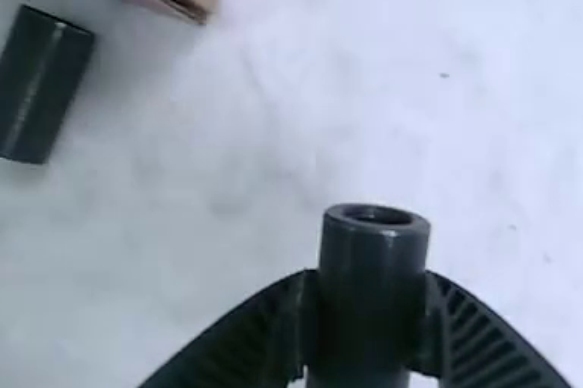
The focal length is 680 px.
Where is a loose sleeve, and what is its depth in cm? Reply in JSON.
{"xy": [31, 85], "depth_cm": 15.4}
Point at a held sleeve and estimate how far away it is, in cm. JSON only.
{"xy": [372, 338], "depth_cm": 11.7}
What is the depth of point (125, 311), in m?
0.17
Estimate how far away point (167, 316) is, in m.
0.17
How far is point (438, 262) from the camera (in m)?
0.16
